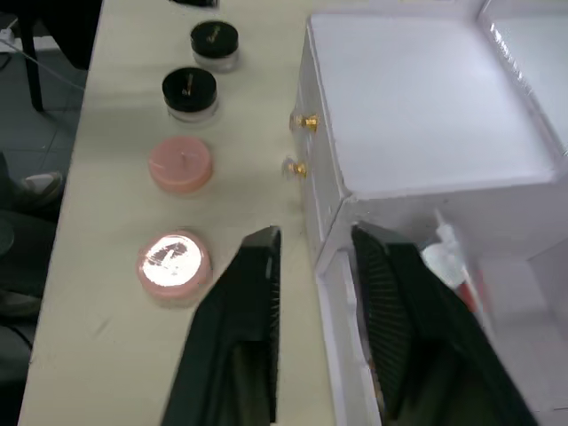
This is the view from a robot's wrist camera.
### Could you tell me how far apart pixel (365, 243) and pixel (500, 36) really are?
9.2 inches

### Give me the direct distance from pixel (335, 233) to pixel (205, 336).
6.2 inches

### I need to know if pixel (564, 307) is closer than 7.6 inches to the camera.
no

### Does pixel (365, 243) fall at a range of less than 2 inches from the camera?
no

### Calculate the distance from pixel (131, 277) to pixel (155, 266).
0.9 inches

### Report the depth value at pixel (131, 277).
10.6 inches

